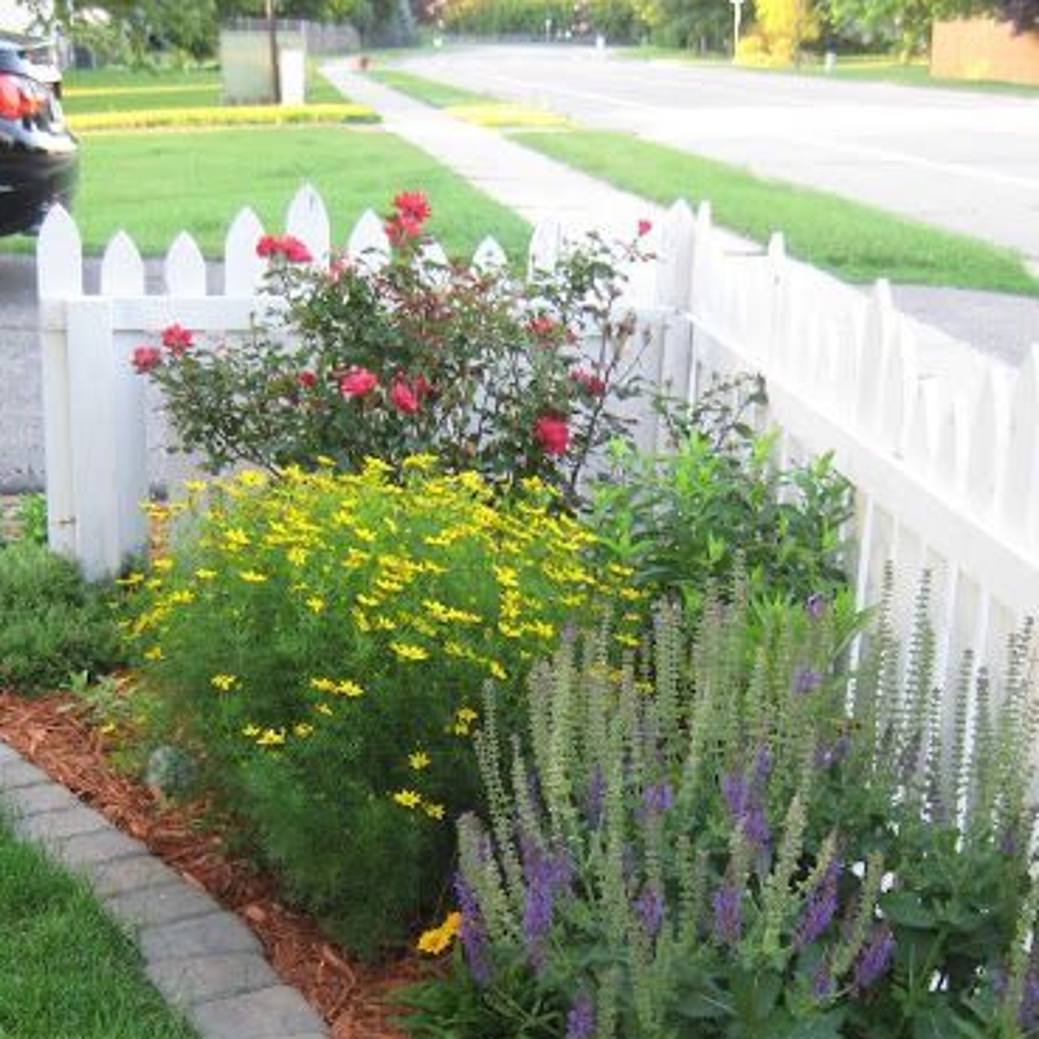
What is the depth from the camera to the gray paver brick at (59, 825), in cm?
410.9
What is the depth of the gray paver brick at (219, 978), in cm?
348.4
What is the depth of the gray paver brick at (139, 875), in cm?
388.3
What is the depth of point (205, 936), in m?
3.613
